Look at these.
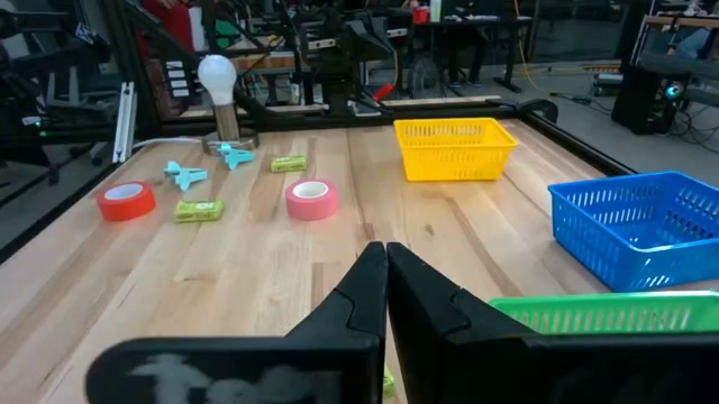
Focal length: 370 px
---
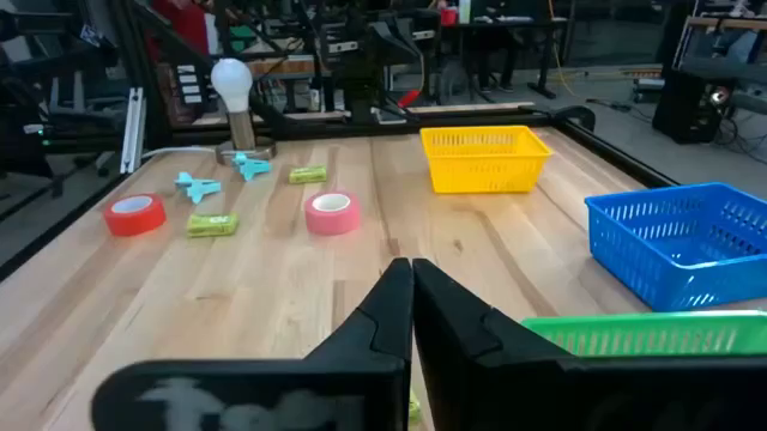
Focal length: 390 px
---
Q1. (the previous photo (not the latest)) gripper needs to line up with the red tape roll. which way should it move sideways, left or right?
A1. left

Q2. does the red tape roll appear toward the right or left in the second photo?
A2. left

